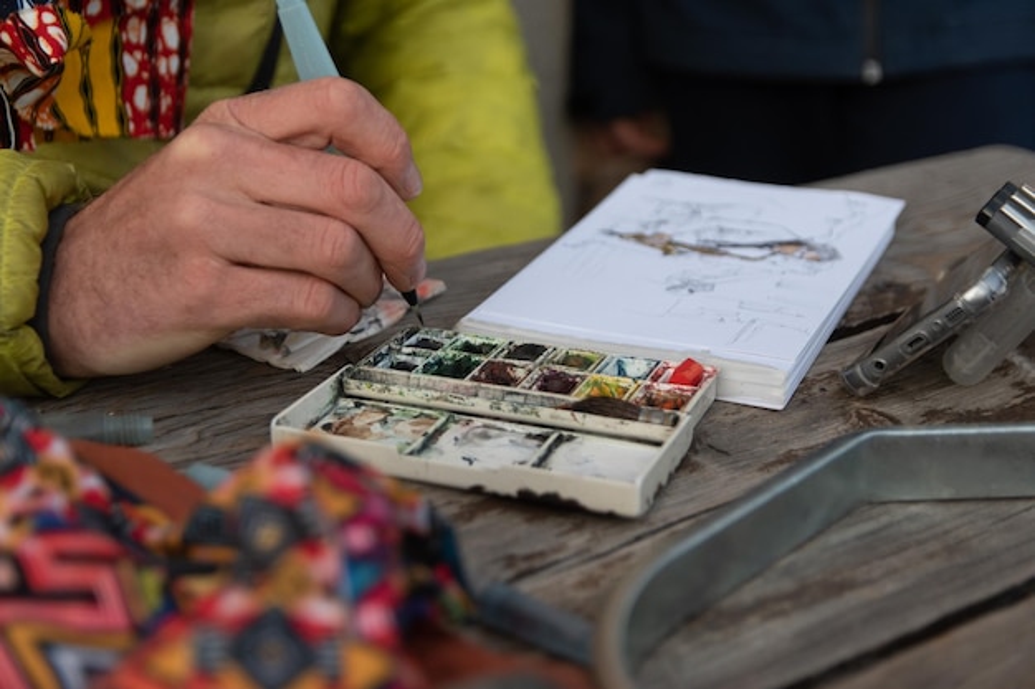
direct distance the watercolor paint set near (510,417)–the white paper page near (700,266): 14.4 cm.
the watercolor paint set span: 12.1 cm.
